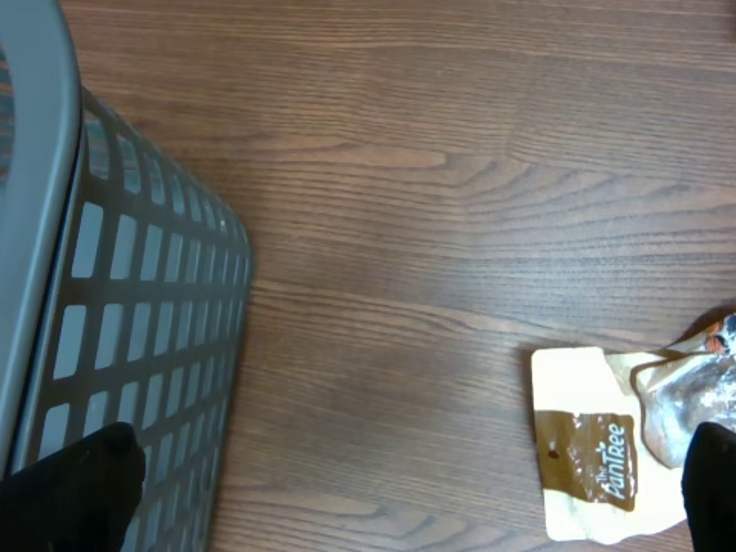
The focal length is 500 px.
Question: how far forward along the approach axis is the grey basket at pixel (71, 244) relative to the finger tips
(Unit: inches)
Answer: approximately 3.0 in

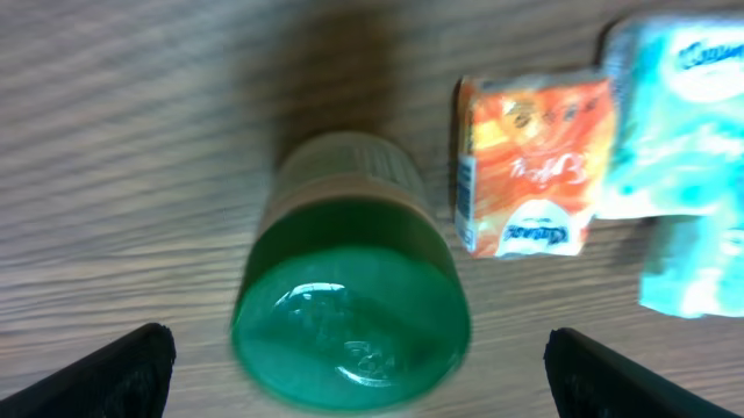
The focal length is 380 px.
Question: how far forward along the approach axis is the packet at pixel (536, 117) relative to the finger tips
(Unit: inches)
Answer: approximately 2.6 in

